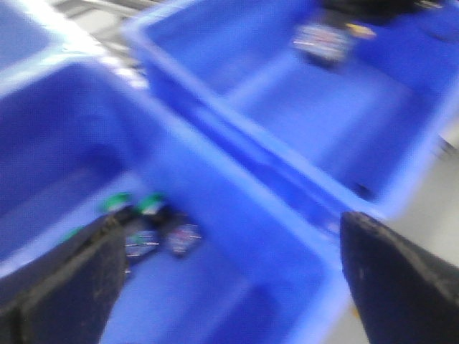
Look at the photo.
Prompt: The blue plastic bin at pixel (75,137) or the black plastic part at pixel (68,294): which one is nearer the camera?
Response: black plastic part

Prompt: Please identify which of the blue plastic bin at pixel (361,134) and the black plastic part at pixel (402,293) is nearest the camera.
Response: black plastic part

